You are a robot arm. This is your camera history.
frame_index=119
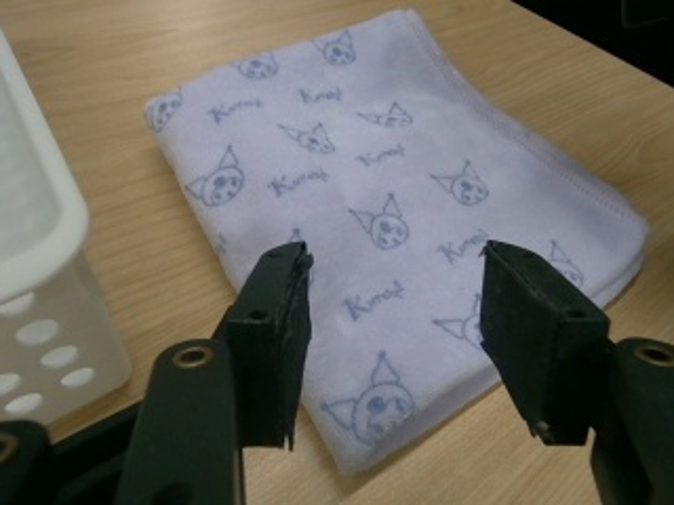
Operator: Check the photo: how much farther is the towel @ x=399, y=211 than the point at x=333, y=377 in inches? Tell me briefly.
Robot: That's about 2.0 inches.
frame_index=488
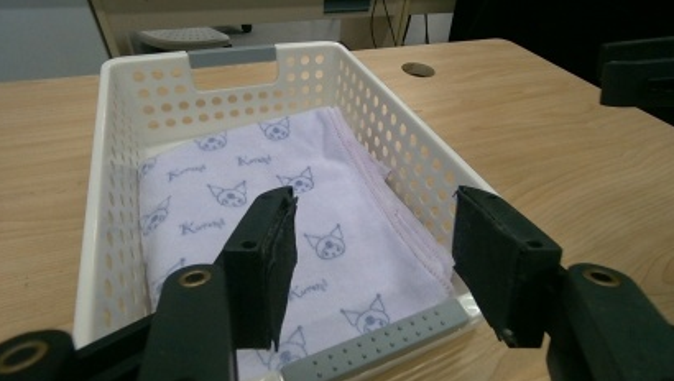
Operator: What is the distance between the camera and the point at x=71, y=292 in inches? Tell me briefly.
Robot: Looks like 9.0 inches.
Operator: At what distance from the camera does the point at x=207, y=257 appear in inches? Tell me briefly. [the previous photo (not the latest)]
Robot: It's roughly 8.2 inches from the lens.
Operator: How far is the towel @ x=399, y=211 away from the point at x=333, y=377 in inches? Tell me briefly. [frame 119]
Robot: 3.3 inches
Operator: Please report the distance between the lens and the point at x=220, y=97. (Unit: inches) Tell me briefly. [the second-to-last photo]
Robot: 8.8 inches from the camera.
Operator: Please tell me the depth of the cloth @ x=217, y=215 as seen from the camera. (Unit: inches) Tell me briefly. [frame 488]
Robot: The depth is 9.3 inches.
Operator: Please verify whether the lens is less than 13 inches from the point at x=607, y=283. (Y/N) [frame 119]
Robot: Y
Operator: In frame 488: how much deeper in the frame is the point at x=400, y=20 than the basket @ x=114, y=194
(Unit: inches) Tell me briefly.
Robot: 54.1 inches.
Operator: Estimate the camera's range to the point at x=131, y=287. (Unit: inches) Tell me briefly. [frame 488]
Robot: Somewhere near 7.5 inches.
